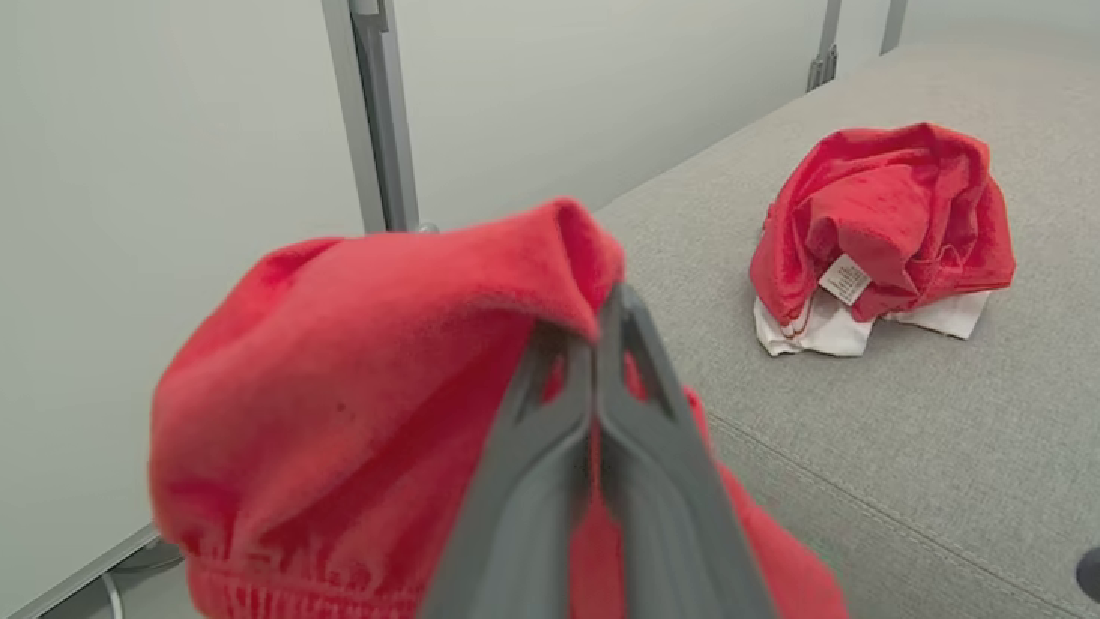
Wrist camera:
(1) Not the pixel distance, the real one: how far is the white label at (x=842, y=281) from the red fabric at (x=888, y=202)?
Solution: 6.0 centimeters.
(2) I need the width of the red fabric at (x=888, y=202).
Solution: 15.7 centimeters.
(3) Compute the depth of the red fabric at (x=888, y=202) in camera coordinates.
Solution: 43.5 centimeters.
